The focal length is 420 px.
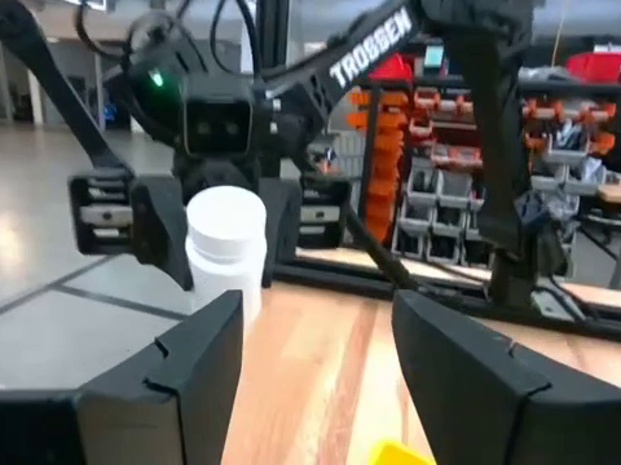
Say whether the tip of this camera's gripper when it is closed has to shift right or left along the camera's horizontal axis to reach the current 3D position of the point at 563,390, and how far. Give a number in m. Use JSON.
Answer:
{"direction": "right", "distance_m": 0.033}

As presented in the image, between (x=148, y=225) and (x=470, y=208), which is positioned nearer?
(x=148, y=225)

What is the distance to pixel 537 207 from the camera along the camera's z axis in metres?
0.540

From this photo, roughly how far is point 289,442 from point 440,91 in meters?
2.011

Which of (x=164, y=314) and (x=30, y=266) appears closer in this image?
(x=164, y=314)

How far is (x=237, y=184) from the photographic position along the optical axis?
0.920ft

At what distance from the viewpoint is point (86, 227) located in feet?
0.844

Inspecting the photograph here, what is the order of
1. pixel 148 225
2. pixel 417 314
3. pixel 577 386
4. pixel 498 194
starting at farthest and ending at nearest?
1. pixel 498 194
2. pixel 148 225
3. pixel 417 314
4. pixel 577 386

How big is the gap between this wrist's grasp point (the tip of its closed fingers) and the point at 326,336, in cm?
41.9

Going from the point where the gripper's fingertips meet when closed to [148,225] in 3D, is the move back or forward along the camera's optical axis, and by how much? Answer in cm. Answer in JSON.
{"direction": "forward", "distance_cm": 14.0}

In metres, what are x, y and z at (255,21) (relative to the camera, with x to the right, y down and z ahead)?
(-0.071, -0.272, 0.534)

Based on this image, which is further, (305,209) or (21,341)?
(21,341)

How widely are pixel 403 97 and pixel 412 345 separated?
8.131ft

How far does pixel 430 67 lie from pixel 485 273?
5.223 ft

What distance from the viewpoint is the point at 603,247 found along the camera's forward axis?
10.640 feet

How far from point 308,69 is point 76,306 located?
217.1 cm

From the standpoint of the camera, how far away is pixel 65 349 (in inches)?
69.14

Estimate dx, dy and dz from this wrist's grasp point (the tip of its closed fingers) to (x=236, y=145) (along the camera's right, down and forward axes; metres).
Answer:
(-0.052, -0.078, 0.171)

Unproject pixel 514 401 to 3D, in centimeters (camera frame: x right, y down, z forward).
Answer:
(2.9, 2.4, 6.1)

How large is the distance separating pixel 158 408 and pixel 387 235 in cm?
255.0

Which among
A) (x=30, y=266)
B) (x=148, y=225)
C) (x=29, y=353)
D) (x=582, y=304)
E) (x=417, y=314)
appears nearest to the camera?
(x=417, y=314)

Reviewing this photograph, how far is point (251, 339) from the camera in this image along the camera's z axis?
493mm

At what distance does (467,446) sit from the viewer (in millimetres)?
74

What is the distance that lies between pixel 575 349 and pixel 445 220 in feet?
5.451

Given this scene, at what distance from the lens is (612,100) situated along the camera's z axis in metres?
1.849

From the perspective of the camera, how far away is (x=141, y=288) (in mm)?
2348

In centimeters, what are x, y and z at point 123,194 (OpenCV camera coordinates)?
(-12.0, -2.5, 26.0)
